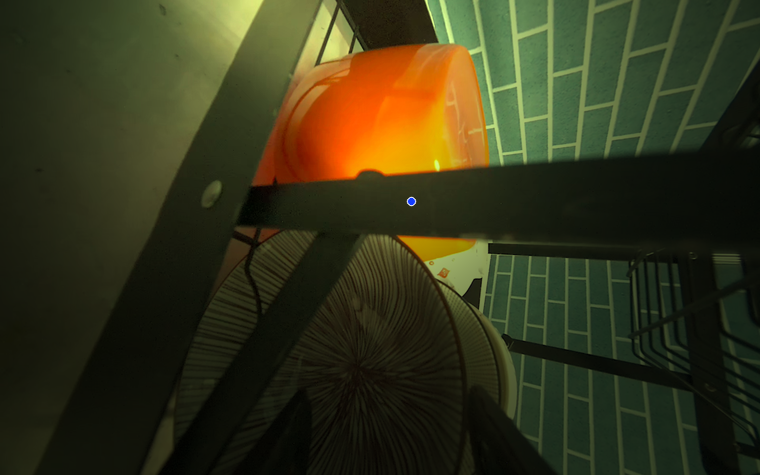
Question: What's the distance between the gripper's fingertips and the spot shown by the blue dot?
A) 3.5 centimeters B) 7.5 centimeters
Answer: B) 7.5 centimeters

